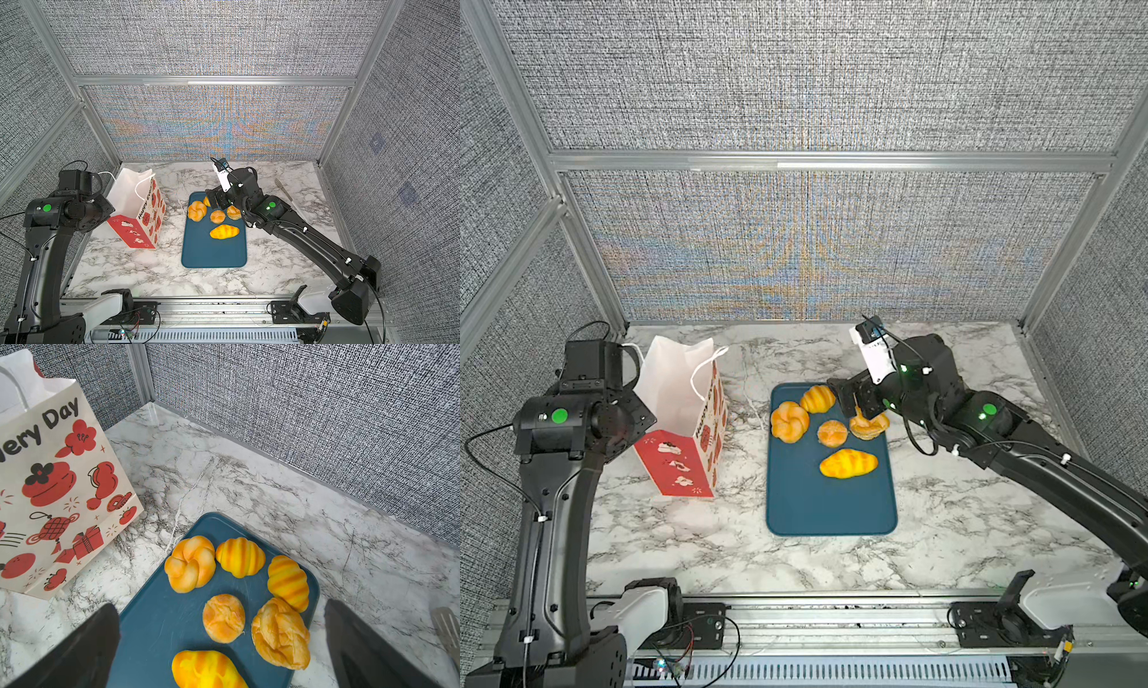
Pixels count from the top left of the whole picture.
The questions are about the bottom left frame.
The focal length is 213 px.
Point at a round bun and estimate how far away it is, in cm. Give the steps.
Location: (223, 617)
Edge pixels: (202, 618), (245, 618)
Apparent size = 245 - 202 = 43 px
Actual size ≈ 6.7 cm
Distance from the camera = focal length · actual size / apparent size = 213 · 6.7 / 43 = 33.2 cm
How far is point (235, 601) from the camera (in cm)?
35.1
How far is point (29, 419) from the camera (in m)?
0.229
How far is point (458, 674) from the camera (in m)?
0.334
